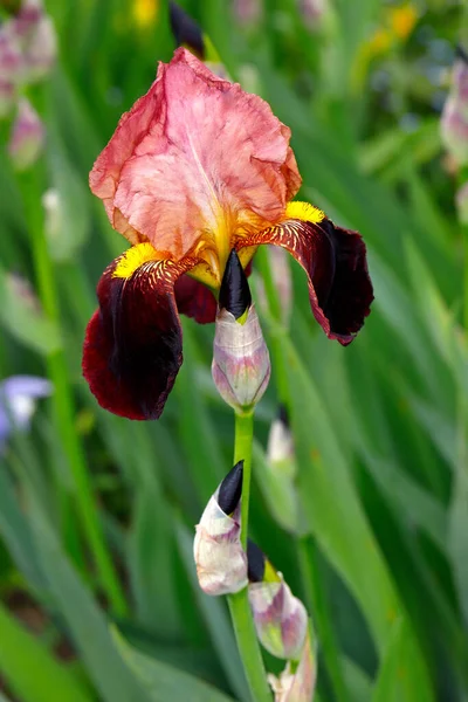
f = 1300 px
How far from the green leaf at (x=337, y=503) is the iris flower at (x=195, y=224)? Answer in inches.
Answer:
Roughly 10.1 inches
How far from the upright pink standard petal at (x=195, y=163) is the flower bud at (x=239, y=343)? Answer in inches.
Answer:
Roughly 2.5 inches
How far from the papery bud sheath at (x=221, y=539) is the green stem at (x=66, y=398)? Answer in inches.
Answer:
Roughly 14.9 inches
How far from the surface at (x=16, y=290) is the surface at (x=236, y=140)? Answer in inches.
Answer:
Roughly 15.0 inches
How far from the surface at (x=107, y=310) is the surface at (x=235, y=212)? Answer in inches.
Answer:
Roughly 2.2 inches
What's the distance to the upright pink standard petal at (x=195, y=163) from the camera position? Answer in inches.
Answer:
Roughly 17.6 inches
